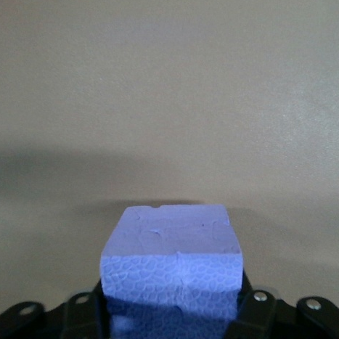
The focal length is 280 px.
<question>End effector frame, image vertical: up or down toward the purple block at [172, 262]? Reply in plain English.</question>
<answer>Go up.</answer>
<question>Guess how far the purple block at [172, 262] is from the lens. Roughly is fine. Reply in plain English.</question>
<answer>About 4 inches.</answer>
